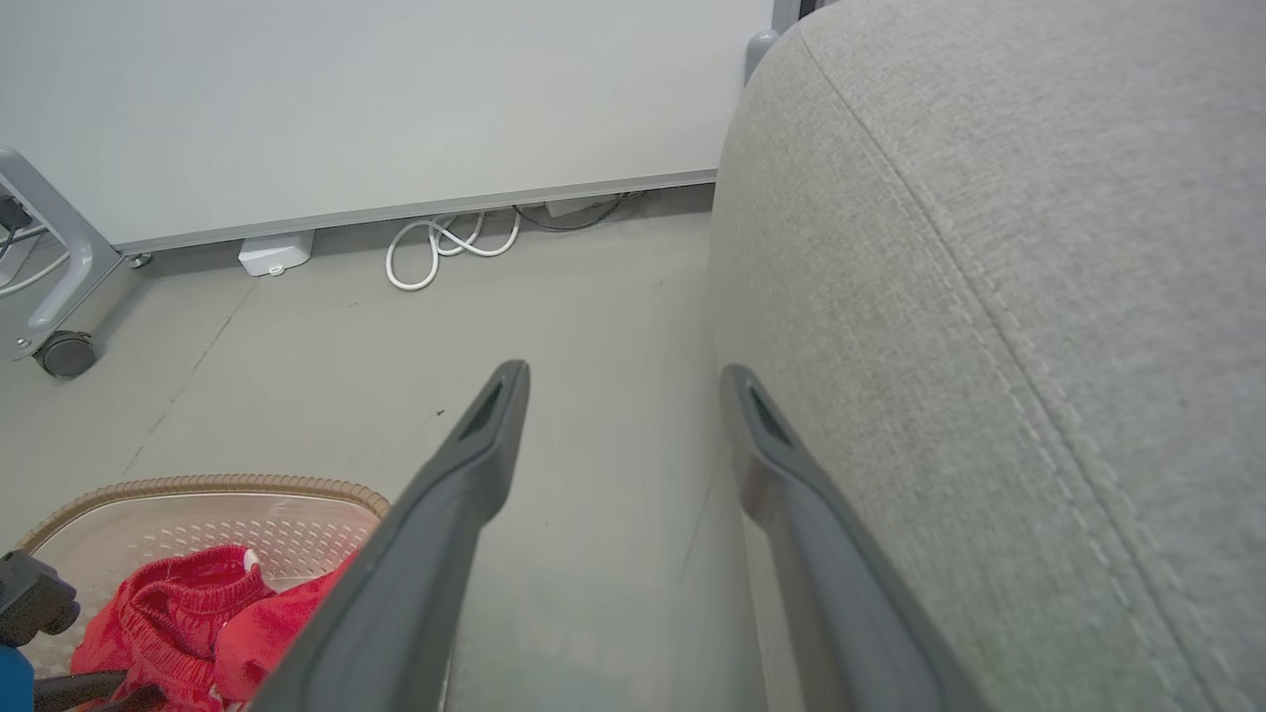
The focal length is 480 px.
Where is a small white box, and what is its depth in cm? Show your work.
Location: (275, 253)
Endpoints: (238, 260), (311, 250)
Span in the image = √((311 - 238)² + (260 - 250)²) = 74 px
Physical span ≈ 10.1 cm
Depth = focal length · physical span / span in the image = 480 · 10.1 / 74 = 65.5 cm
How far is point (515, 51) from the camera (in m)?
0.520
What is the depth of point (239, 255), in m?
0.700
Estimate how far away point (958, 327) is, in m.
0.124
